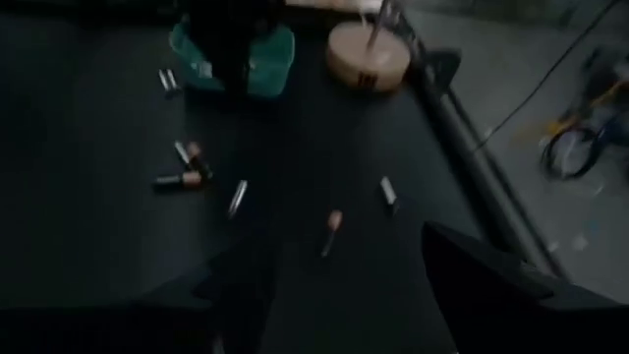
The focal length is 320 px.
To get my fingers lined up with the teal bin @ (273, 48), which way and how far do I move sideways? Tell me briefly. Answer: Looks like 78 millimeters to the left.
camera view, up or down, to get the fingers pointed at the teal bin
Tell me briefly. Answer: I'd say up.
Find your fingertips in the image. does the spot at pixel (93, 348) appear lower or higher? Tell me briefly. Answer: The spot at pixel (93, 348) is lower in the image.
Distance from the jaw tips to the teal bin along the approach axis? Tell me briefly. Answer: 420 millimeters forward.
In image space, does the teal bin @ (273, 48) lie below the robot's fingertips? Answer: No.
